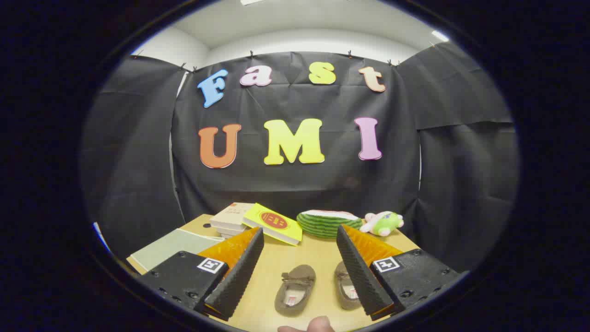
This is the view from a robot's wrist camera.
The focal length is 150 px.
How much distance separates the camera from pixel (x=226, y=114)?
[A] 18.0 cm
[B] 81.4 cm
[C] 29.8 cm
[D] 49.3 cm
[B]
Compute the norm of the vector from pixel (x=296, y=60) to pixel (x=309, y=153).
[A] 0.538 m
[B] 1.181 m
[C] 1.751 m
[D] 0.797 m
[D]
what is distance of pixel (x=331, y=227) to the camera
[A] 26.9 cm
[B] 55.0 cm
[B]
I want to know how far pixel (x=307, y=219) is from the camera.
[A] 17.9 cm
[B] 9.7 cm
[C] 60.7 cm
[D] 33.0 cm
[C]
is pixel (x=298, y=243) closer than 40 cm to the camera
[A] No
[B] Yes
[A]
